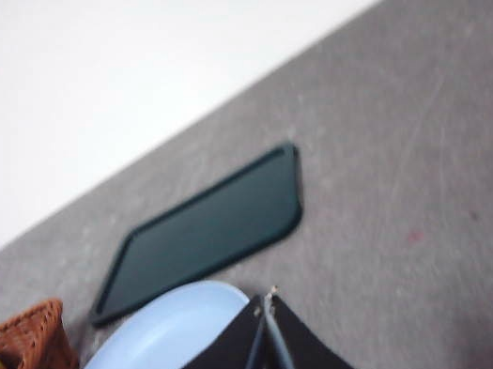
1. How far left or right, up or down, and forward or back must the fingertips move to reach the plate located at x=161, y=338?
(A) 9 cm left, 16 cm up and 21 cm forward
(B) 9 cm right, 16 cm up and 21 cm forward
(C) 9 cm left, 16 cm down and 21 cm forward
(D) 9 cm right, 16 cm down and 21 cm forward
(C) 9 cm left, 16 cm down and 21 cm forward
